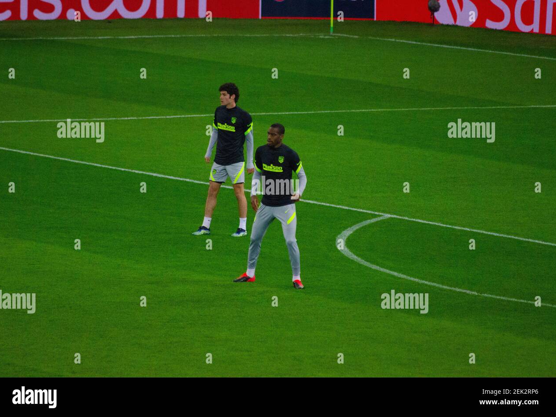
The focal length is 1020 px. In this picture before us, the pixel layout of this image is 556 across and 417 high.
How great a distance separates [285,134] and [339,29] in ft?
56.7

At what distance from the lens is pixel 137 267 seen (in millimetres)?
14511

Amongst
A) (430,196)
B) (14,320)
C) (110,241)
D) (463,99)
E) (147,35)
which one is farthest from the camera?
(147,35)

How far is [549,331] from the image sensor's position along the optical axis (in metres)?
12.2

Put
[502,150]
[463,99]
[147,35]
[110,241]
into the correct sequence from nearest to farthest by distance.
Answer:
[110,241], [502,150], [463,99], [147,35]

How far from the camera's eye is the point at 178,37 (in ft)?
123

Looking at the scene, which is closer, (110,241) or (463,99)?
(110,241)

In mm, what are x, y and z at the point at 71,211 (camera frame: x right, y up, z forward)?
(-3538, -53, 17522)

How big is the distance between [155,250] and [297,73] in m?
17.0

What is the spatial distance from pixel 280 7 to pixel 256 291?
30.7 m

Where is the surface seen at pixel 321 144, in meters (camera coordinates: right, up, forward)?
(0.99, 1.47, 23.30)

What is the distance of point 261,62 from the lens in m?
32.9

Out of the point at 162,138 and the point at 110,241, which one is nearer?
the point at 110,241

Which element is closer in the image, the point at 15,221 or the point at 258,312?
the point at 258,312

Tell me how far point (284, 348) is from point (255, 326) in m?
0.75

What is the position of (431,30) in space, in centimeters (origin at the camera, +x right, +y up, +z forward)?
(599, 697, 4005)

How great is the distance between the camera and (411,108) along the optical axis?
27119 mm

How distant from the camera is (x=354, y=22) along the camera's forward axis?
42.2m

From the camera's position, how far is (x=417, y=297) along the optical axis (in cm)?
1329

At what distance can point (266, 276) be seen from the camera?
559 inches

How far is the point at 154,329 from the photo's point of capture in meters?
12.1

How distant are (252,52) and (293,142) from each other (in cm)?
1180

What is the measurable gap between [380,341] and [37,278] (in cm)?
497
